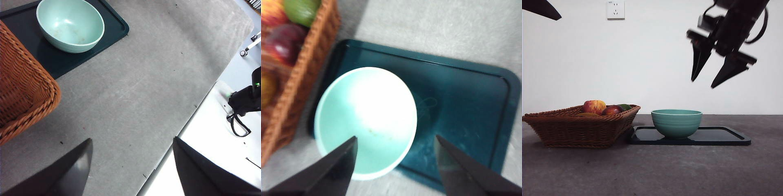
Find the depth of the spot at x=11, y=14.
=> about 36.1 cm
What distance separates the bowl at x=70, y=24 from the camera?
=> about 40.0 cm
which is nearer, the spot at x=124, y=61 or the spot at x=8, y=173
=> the spot at x=8, y=173
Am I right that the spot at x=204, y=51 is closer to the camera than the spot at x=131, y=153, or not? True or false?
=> false
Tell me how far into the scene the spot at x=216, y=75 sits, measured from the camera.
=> about 55.2 cm
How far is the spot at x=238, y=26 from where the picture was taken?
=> about 73.7 cm
